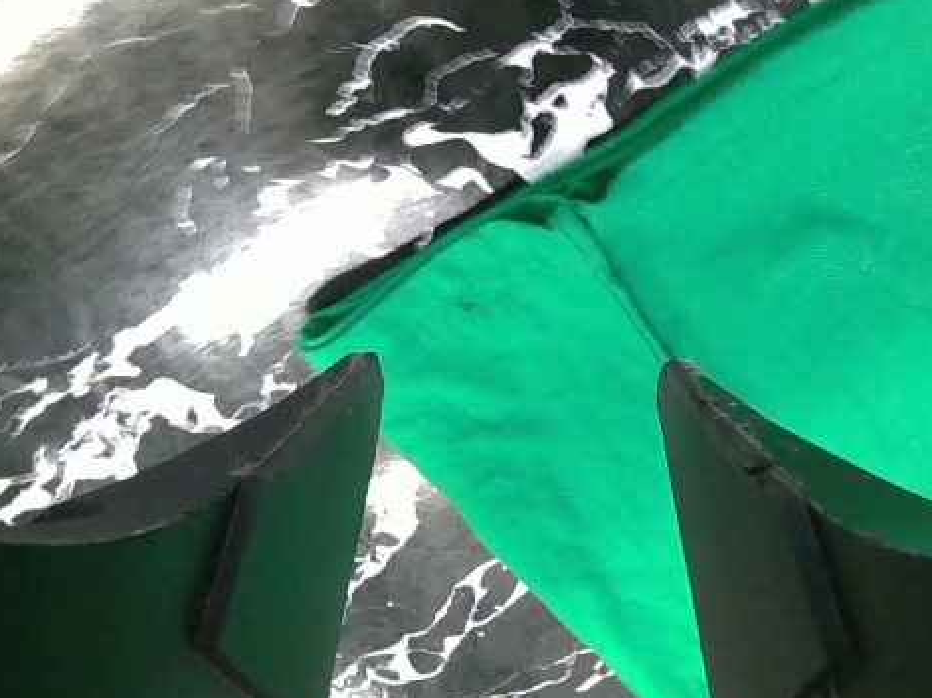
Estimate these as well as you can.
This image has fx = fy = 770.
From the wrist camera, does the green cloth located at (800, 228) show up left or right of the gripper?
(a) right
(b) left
(a)

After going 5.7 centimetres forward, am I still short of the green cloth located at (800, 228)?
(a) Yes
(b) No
(a)

